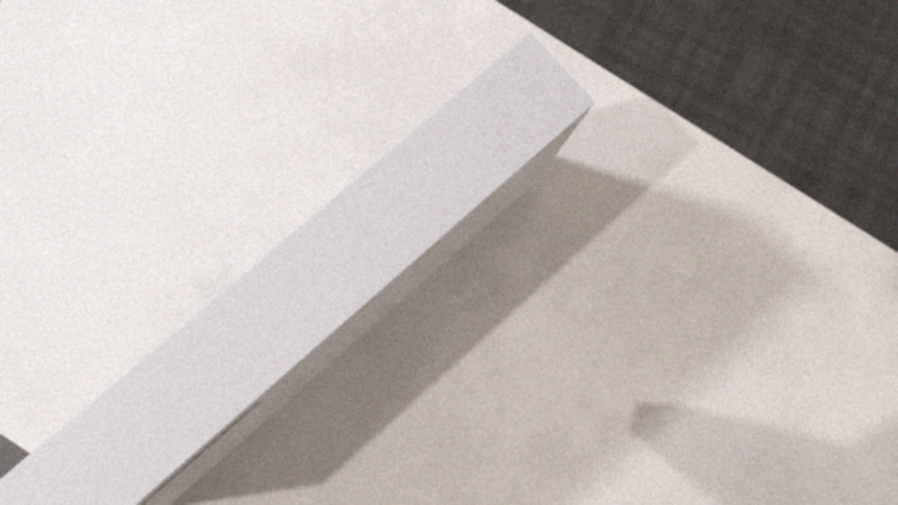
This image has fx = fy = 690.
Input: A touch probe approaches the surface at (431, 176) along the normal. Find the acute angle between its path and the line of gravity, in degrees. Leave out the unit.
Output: 0
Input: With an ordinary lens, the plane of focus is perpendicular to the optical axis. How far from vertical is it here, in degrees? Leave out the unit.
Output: 83
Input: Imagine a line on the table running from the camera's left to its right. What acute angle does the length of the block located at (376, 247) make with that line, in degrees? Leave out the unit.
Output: 42
